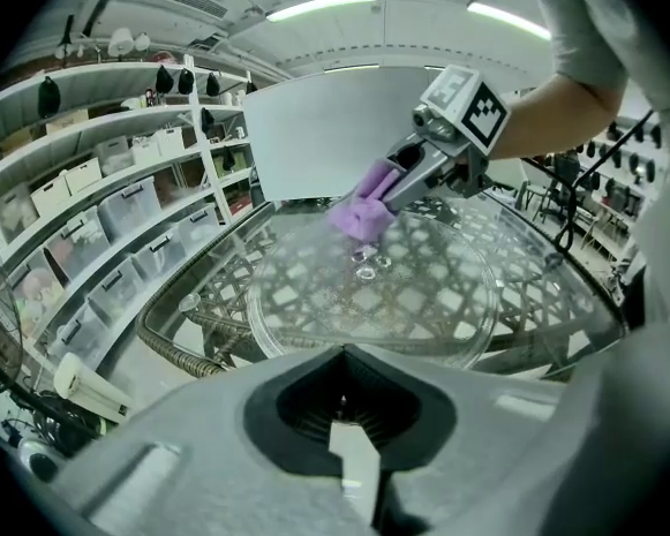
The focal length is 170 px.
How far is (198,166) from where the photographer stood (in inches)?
62.49

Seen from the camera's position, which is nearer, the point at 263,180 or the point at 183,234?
the point at 263,180

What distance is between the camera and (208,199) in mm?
1531

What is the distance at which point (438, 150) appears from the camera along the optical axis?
6.14 inches

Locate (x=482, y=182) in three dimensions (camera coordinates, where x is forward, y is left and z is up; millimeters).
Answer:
(182, -207, 120)

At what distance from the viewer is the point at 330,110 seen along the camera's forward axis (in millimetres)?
247

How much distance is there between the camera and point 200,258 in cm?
23.7

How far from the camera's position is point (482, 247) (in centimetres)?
20.1

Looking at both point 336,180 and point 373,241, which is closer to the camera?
point 373,241

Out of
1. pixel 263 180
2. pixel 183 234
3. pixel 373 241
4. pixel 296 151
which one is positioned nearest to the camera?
pixel 373 241

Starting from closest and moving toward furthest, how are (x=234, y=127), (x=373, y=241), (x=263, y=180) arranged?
(x=373, y=241) → (x=263, y=180) → (x=234, y=127)

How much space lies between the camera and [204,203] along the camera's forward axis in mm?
1438

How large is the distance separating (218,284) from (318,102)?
13.64 inches

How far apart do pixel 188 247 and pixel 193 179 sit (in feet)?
3.179

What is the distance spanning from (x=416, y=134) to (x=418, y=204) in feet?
0.521

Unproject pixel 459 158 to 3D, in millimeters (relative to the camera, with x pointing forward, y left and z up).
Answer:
(142, -133, 118)

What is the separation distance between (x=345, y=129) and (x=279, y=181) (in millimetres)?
178

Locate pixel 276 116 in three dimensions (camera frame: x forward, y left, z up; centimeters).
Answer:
(26.8, 12.0, 29.7)

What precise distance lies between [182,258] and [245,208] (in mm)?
1109

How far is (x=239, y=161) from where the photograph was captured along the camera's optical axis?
1918mm

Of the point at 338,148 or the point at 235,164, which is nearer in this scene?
the point at 338,148

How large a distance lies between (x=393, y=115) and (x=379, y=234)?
0.728 ft

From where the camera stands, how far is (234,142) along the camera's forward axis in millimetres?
1534
